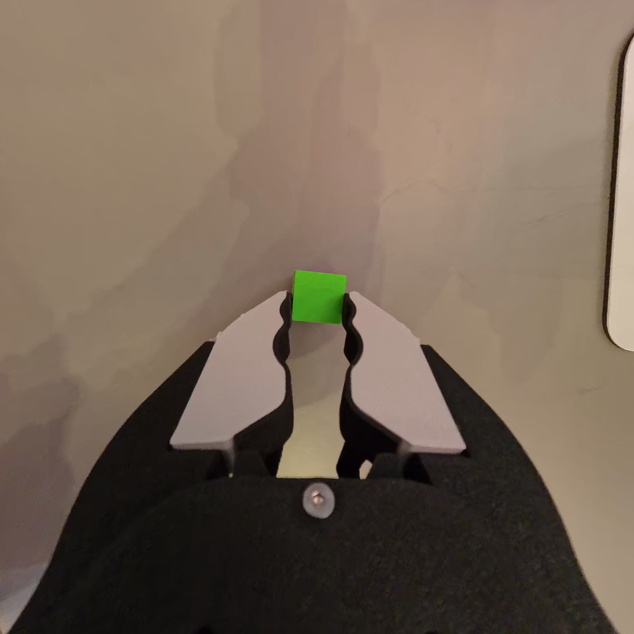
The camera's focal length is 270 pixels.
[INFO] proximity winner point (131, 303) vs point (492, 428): Point (492, 428)
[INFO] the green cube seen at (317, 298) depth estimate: 145 mm
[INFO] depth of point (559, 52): 172 mm
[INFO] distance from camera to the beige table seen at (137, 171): 165 mm
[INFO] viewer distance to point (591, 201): 190 mm
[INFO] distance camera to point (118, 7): 150 mm
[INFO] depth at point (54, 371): 181 mm
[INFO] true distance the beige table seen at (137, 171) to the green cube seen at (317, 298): 139 mm
